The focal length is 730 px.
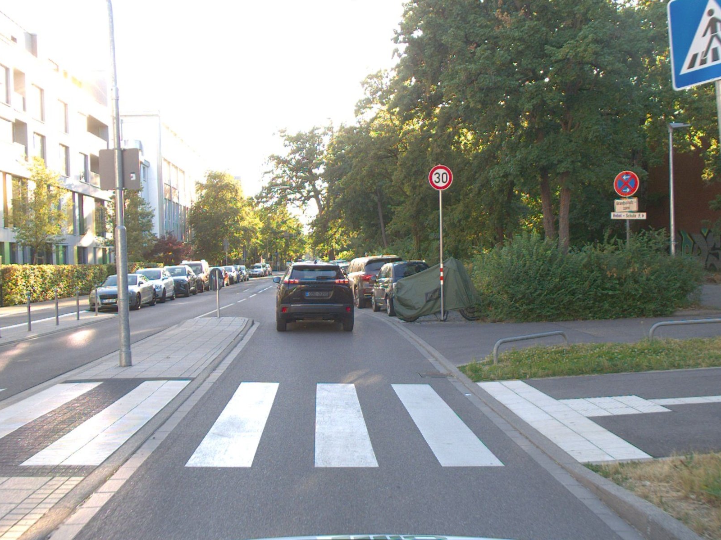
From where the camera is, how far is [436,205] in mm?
31029

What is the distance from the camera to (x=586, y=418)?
7.26 m

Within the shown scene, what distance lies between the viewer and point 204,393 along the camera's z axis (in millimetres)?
8734

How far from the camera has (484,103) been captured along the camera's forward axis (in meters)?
20.0

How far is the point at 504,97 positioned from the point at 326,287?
5998mm

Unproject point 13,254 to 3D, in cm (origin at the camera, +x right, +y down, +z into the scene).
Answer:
(-2020, -86, 4208)

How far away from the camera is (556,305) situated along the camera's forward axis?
56.5 ft

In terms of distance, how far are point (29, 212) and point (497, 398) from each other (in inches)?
1401

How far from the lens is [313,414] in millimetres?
7657

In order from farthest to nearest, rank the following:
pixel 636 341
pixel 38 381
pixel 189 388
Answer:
pixel 636 341, pixel 38 381, pixel 189 388

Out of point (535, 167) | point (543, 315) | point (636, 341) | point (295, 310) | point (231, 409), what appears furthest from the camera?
point (535, 167)

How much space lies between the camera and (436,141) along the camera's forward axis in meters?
24.9

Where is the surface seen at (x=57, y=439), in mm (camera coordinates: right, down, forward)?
(-2687, 1438, 6436)

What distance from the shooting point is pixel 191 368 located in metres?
10.7

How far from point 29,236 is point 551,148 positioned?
31.3 m

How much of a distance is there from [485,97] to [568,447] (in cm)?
1189

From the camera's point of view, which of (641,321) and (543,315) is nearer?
(641,321)

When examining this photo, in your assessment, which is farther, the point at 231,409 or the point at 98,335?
the point at 98,335

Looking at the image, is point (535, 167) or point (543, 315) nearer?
point (543, 315)

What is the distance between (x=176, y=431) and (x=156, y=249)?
6377 cm

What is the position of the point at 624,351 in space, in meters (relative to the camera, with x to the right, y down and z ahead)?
(4.00, 1.17, 11.08)

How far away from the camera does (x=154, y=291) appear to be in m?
30.8

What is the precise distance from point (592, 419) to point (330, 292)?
9150mm
